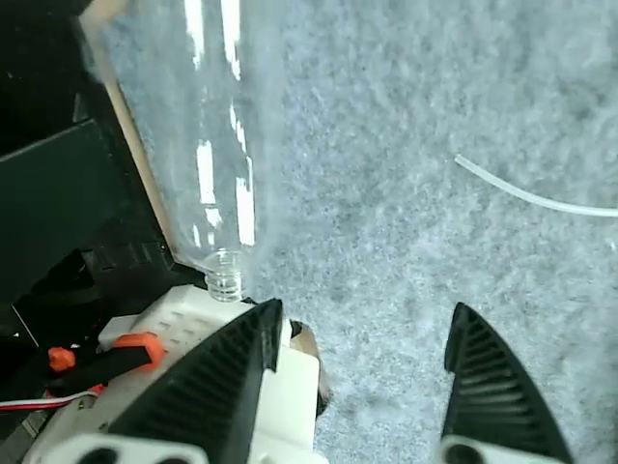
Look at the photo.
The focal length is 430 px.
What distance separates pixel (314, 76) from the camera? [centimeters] 15.7 cm
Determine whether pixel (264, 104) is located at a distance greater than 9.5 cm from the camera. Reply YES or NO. YES
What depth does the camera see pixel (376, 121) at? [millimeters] 163 mm
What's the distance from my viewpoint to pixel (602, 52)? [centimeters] 14.8 cm
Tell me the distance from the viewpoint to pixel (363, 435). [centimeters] 23.9 cm
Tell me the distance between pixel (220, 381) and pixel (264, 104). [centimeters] 10.5 cm
